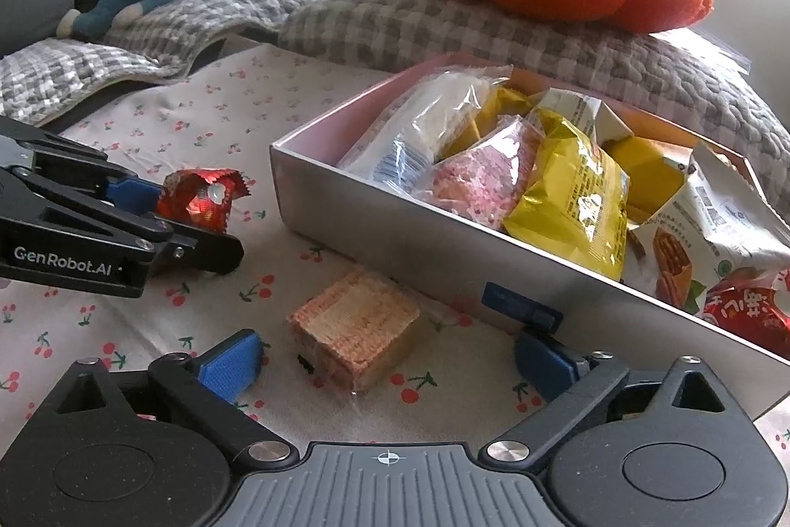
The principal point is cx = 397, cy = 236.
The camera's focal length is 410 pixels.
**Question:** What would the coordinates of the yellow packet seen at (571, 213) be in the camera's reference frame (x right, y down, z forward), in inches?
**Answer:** (2.7, -0.3, 5.6)

